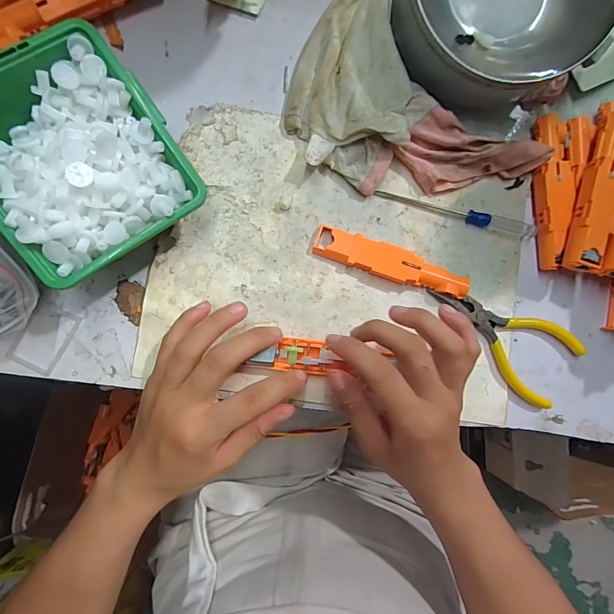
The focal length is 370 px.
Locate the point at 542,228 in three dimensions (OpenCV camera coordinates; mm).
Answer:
(182, -60, 282)

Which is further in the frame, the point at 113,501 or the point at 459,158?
the point at 459,158

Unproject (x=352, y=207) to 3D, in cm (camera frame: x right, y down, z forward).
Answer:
(3.5, -7.7, 28.2)

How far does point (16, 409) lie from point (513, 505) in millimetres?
1254

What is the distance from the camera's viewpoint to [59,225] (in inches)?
8.28

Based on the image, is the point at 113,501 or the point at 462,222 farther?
the point at 462,222

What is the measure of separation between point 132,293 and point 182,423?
106 mm

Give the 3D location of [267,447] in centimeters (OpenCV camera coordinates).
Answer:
(-3.8, 13.3, 34.9)

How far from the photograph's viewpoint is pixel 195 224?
26.8 centimetres

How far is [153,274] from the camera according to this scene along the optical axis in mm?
261

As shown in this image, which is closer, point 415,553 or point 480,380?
point 480,380

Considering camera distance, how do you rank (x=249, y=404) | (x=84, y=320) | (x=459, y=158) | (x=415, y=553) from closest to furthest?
1. (x=249, y=404)
2. (x=84, y=320)
3. (x=459, y=158)
4. (x=415, y=553)

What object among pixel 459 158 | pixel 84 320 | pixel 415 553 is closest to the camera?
pixel 84 320

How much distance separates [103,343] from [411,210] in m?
0.248

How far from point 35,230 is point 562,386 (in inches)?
14.90

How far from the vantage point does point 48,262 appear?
0.214 meters

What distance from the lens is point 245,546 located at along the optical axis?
0.322 m

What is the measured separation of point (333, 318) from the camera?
0.275 meters

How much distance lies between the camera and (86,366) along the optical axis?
255 millimetres

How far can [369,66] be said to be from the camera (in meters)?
0.266

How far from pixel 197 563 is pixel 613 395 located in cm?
37.1

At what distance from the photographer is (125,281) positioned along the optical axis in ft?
0.862

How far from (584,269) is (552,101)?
5.71 inches
